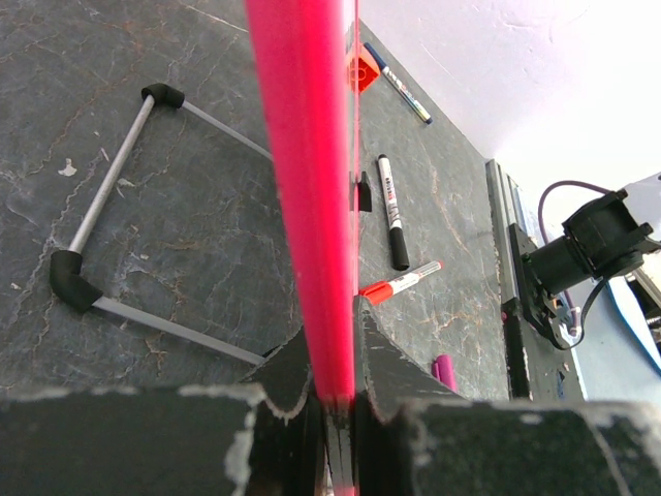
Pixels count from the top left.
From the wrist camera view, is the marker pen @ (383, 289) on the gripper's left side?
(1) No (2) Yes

1

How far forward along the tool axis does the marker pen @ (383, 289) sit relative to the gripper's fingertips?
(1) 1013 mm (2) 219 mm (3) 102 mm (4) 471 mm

3

